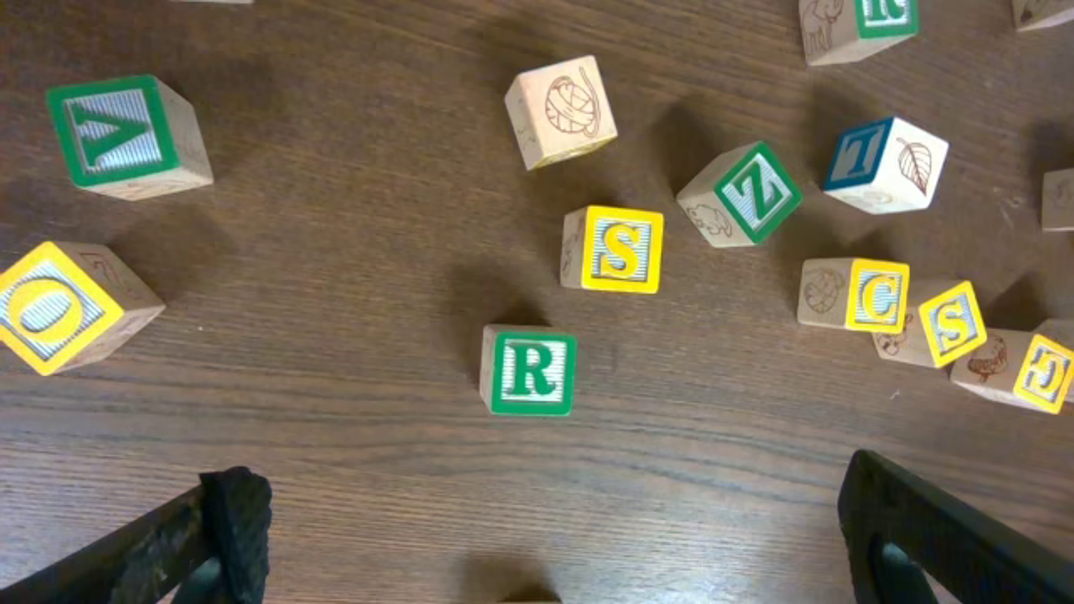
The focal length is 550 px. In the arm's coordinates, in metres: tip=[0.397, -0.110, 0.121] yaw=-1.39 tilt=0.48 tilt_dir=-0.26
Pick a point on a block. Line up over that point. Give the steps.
Block: at (125, 123)
Where the gripper would land: (466, 377)
Error right in the image: about -0.108 m
Error up in the image: about 0.087 m
Image right, in the arm's axes = (cos(yaw), sin(yaw)) = (cos(-1.39), sin(-1.39)) = (0.180, -0.984)
Image up, in the arm's axes = (-sin(yaw), cos(yaw)) = (0.984, 0.180)
Move = error right * image right + error up * image up = -0.108 * (0.180, -0.984) + 0.087 * (0.984, 0.180) = (0.066, 0.122) m
Target = tip + move = (0.397, -0.110) + (0.066, 0.122) = (0.463, 0.012) m
Length of the move = sqrt(0.066^2 + 0.122^2) = 0.139 m
Lined up before the move (within 0.02 m)? 0.139 >= 0.02, so no
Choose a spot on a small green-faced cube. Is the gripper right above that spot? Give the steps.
Small green-faced cube: at (527, 353)
Where the gripper would land: (466, 377)
Error right in the image: about 0.020 m
Error up in the image: about 0.014 m
Image right, in the arm's axes = (cos(yaw), sin(yaw)) = (cos(-1.39), sin(-1.39)) = (0.180, -0.984)
Image up, in the arm's axes = (-sin(yaw), cos(yaw)) = (0.984, 0.180)
Move = error right * image right + error up * image up = 0.020 * (0.180, -0.984) + 0.014 * (0.984, 0.180) = (0.017, -0.017) m
Target = tip + move = (0.397, -0.110) + (0.017, -0.017) = (0.414, -0.127) m
Length of the move = sqrt(0.017^2 + (-0.017)^2) = 0.024 m
Lined up (within 0.02 m)? 0.024 >= 0.02, so no
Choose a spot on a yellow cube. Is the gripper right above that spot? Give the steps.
Yellow cube: at (613, 235)
Where the gripper would land: (466, 377)
Error right in the image: about 0.051 m
Error up in the image: about 0.057 m
Image right, in the arm's axes = (cos(yaw), sin(yaw)) = (cos(-1.39), sin(-1.39)) = (0.180, -0.984)
Image up, in the arm's axes = (-sin(yaw), cos(yaw)) = (0.984, 0.180)
Move = error right * image right + error up * image up = 0.051 * (0.180, -0.984) + 0.057 * (0.984, 0.180) = (0.065, -0.040) m
Target = tip + move = (0.397, -0.110) + (0.065, -0.040) = (0.462, -0.150) m
Length of the move = sqrt(0.065^2 + (-0.040)^2) = 0.076 m
Lined up (within 0.02 m)? 0.076 >= 0.02, so no
